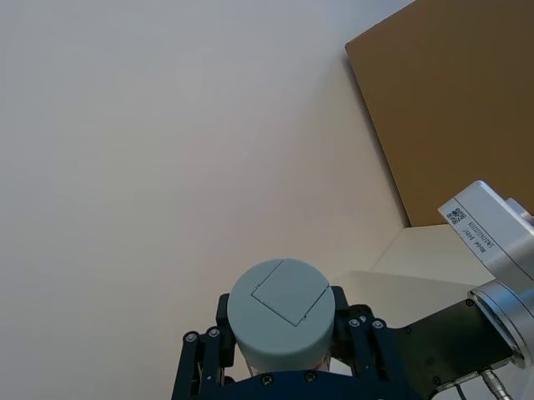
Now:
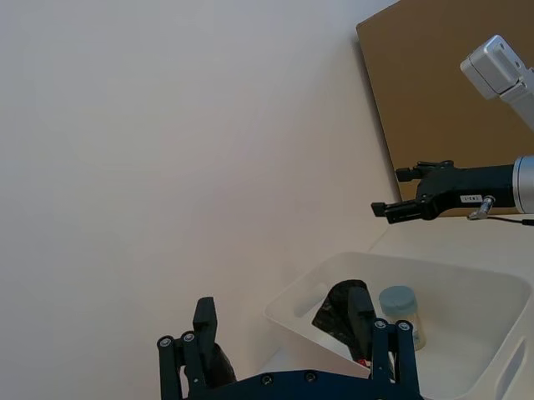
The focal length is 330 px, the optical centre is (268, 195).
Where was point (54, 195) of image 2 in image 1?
[67, 244]
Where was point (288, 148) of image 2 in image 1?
[287, 172]
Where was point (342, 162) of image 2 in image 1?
[342, 178]
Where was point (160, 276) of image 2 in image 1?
[172, 311]
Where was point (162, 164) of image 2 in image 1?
[166, 203]
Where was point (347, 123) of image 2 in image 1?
[344, 140]
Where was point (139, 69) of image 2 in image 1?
[139, 115]
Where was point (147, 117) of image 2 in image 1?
[149, 160]
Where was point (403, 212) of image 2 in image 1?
moved
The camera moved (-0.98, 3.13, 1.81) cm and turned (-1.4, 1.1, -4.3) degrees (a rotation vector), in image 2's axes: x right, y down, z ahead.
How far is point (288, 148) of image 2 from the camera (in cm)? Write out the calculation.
Match in image 1: (287, 172)
Lens distortion: small
With the camera's turn undone = (287, 172) rotated by (1.4, -1.1, 4.3) degrees = (283, 165)
Disparity in y = 165 − 148 = 17 px
Pixels from centre = 165 − 195 = -30 px
Depth = (focal length × move down − pixels from centre × move ahead) / disparity = (330 × 3.13 − (-30) × 1.81) / 17 = (1032.9 − (-54.3)) / 17 = 1087.2 / 17 = 64.0 cm
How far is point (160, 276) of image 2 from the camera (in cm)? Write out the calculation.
Match in image 1: (172, 311)
Lens distortion: small
With the camera's turn undone = (172, 311) rotated by (1.4, -1.1, 4.3) degrees = (158, 295)
Disparity in y = 295 − 276 = 19 px
Pixels from centre = 295 − 195 = 100 px
Depth = (focal length × move down − pixels from centre × move ahead) / disparity = (330 × 3.13 − 100 × 1.81) / 19 = (1032.9 − 181) / 19 = 851.9 / 19 = 44.8 cm
